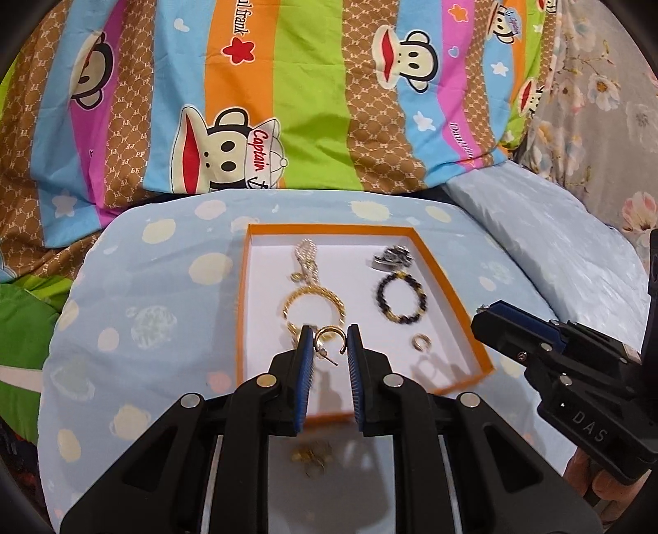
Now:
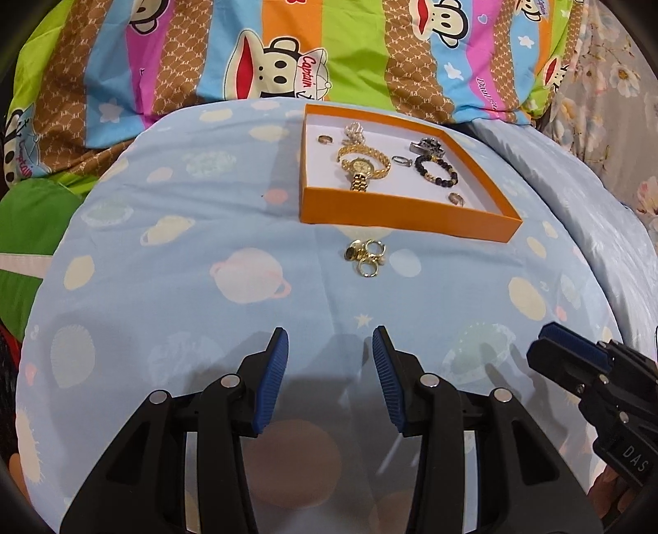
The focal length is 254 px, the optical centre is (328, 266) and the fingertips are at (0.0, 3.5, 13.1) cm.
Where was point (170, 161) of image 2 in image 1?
[116, 316]
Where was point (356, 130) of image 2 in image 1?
[307, 256]
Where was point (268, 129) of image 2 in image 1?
[210, 261]
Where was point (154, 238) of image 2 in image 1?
[120, 429]
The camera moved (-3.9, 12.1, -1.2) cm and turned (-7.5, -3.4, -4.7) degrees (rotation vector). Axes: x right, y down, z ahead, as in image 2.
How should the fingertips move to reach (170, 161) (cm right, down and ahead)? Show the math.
Same point in image 1: (116, 316)
Lens distortion: too large to triangulate
Depth by eye ≈ 21.5 cm
Right of the camera ≈ -16.9 cm
Down from the camera ≈ -11.3 cm
Offset = (right, down, depth) − fingertips = (-16.9, -11.3, 21.5) − (0.0, 3.5, 13.1) = (-16.9, -14.8, 8.4) cm
Would closing now pinch that exact spot? no
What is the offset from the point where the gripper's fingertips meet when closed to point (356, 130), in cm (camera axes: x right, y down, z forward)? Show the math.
Same point in image 1: (307, 256)
Lens distortion: too large to triangulate
Depth by eye ≈ 28.5 cm
Right of the camera ≈ 3.5 cm
Down from the camera ≈ -17.1 cm
Offset = (right, down, depth) − fingertips = (3.5, -17.1, 28.5) − (0.0, 3.5, 13.1) = (3.5, -20.6, 15.4) cm
Would closing now pinch that exact spot? no
